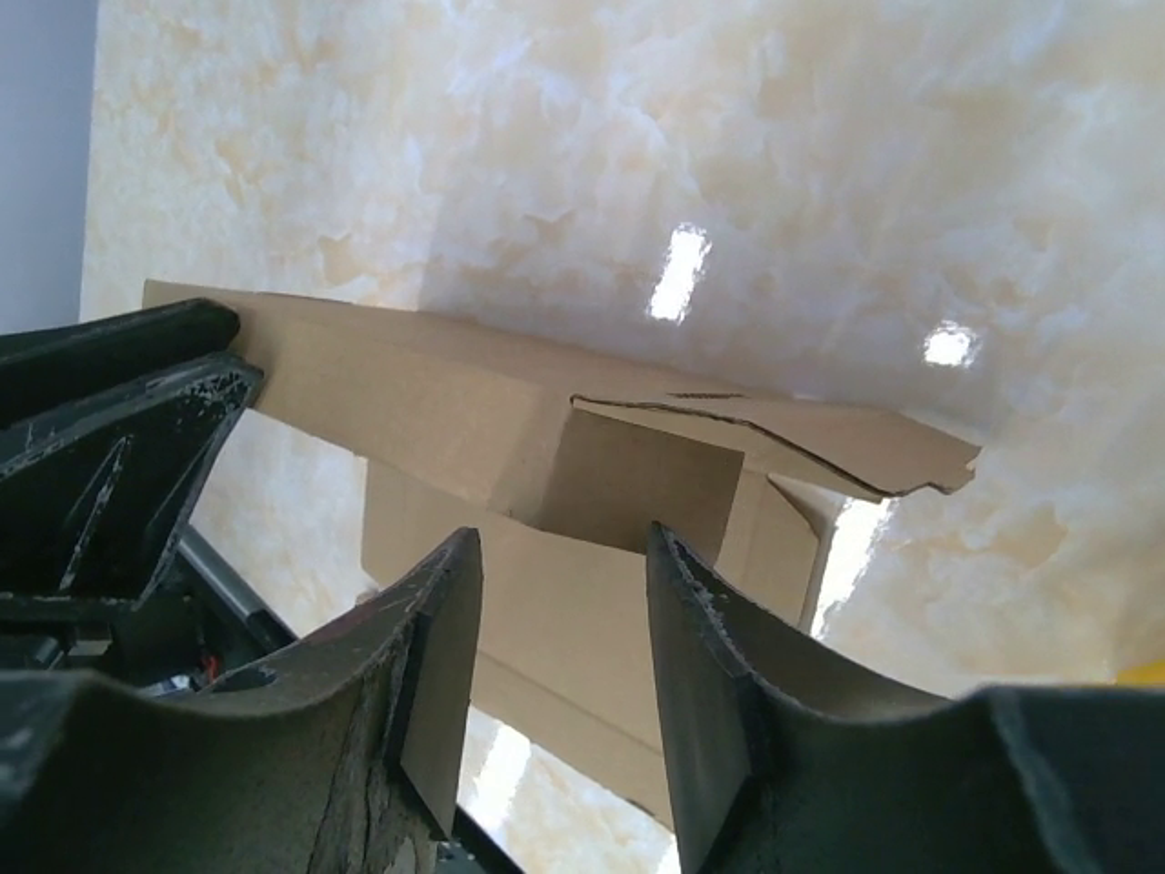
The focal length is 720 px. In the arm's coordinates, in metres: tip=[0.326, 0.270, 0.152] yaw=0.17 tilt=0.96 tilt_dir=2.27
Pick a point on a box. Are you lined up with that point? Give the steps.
Box: at (556, 447)
Spot straight below the gripper: (569, 538)
Error right in the picture ≈ -0.002 m
Error up in the picture ≈ 0.020 m
Picture right, in the arm's axes = (cos(yaw), sin(yaw)) = (cos(0.17), sin(0.17)) = (0.986, 0.169)
Picture up, in the arm's axes = (-sin(yaw), cos(yaw)) = (-0.169, 0.986)
Move = error right × picture right + error up × picture up = -0.002 × (0.986, 0.169) + 0.020 × (-0.169, 0.986) = (-0.005, 0.019) m
Target = tip + move = (0.326, 0.270) + (-0.005, 0.019) = (0.321, 0.289) m
Length of the move = √((-0.005)² + 0.019²) = 0.01965 m
Lined up (within 0.02 m)? 0.01965 < 0.02, so yes
